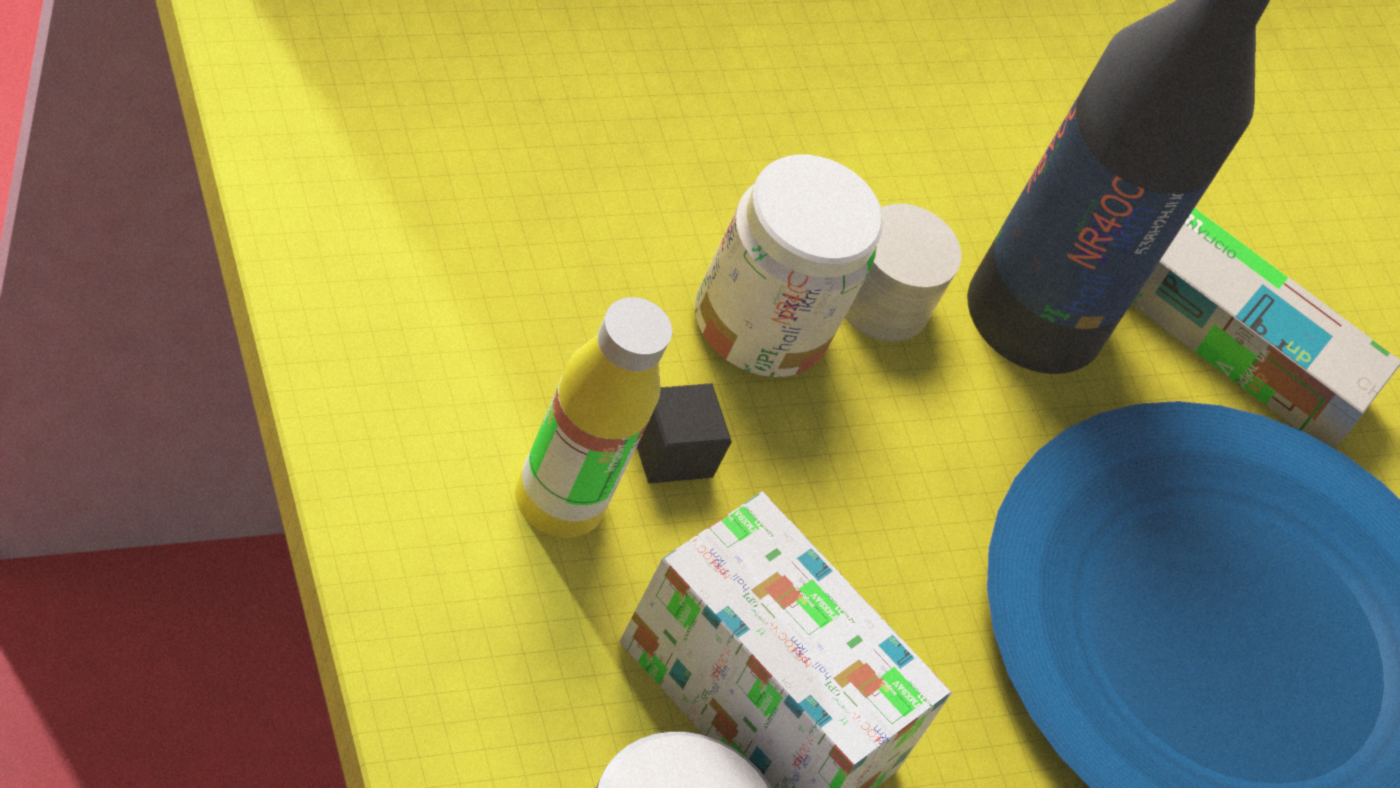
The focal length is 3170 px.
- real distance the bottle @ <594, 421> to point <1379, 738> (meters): 0.4
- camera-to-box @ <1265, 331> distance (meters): 1.6
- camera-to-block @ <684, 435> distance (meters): 1.5
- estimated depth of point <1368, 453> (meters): 1.6
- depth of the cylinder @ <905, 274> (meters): 1.6
